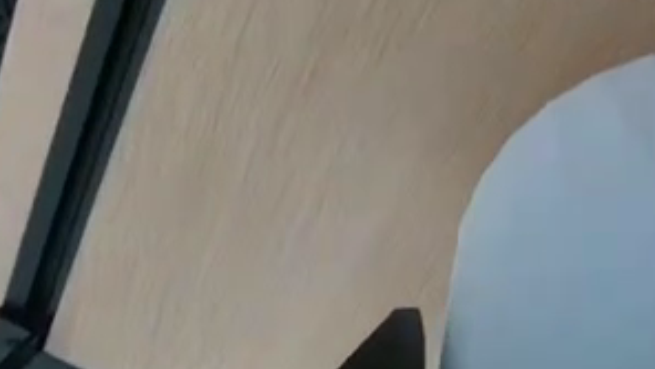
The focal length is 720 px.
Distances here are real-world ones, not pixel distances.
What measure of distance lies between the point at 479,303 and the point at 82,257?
0.349 feet

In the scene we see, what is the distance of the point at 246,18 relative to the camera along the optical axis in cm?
13.7

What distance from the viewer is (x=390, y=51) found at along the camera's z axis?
0.133 m

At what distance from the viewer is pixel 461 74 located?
13.1 cm

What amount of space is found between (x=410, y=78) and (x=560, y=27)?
0.093 ft

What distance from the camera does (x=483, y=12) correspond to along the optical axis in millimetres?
126

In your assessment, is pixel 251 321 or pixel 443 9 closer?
pixel 443 9

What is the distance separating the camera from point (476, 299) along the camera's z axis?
96 millimetres

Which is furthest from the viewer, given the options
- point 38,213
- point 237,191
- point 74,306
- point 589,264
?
point 38,213

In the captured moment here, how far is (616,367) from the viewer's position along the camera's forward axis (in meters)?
0.064

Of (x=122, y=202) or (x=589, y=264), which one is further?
(x=122, y=202)

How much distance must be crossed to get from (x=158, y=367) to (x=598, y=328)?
129 mm

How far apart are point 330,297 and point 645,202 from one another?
0.280ft

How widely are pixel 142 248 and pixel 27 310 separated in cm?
6.2

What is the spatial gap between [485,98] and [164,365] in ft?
0.329

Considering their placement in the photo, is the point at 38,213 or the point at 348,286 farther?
the point at 38,213

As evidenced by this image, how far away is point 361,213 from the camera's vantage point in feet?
0.481

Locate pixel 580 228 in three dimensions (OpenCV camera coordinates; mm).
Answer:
(31, 5, 86)

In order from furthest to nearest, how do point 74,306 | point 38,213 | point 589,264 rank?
point 38,213 > point 74,306 > point 589,264

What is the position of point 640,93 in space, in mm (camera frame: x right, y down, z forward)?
(49, -14, 109)

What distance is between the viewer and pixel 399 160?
5.53 inches

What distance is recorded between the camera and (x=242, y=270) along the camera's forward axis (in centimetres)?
15.9

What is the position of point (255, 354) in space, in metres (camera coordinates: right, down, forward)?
(-0.016, 0.040, 0.167)
